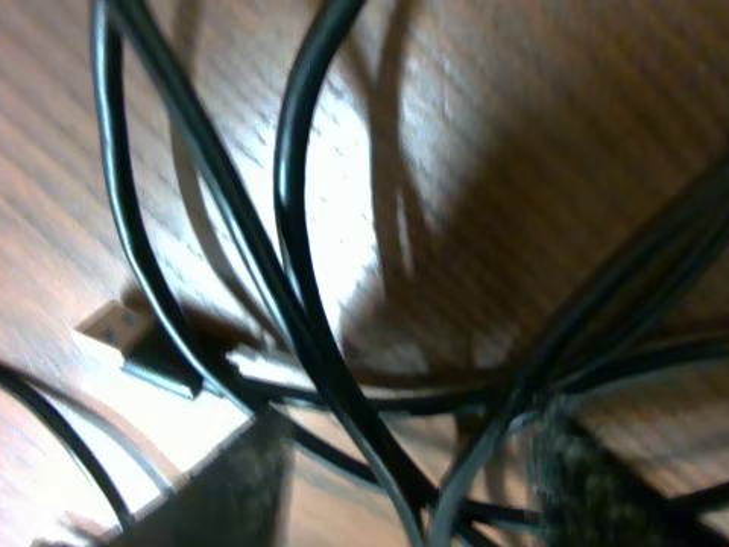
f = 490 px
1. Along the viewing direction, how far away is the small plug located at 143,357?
~12.2 cm.
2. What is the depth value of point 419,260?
~9.5 cm.
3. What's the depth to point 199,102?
~9.2 cm.
